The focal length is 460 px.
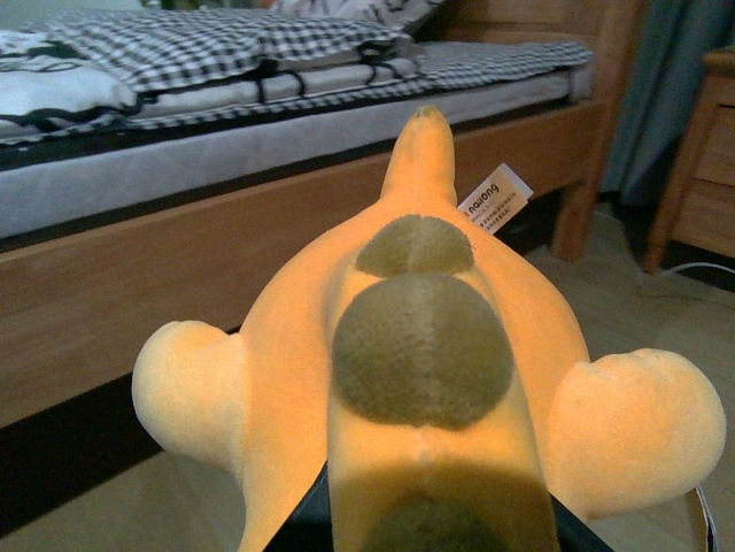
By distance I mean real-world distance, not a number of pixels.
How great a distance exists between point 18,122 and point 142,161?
11.0cm

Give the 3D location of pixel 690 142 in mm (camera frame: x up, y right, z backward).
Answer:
(357, 833, -1164)

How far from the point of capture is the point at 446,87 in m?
0.754

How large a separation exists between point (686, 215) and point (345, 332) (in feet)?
4.893

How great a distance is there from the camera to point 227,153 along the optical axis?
1.761ft

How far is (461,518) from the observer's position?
0.057 metres

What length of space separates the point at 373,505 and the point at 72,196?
50.2 cm

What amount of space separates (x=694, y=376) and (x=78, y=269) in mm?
510

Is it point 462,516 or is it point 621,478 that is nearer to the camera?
point 462,516

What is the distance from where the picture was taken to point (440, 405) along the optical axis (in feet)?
0.201

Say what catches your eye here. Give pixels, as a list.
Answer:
- bed rail (173, 265)

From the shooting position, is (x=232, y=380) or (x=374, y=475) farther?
(x=232, y=380)

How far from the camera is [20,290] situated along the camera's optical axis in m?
0.440

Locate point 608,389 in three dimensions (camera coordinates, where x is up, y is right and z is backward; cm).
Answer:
(-2.8, 6.2, -11.7)

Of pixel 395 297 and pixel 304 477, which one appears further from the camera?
pixel 304 477

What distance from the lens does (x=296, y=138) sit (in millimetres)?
588

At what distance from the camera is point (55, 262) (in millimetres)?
446

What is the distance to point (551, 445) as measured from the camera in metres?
0.113
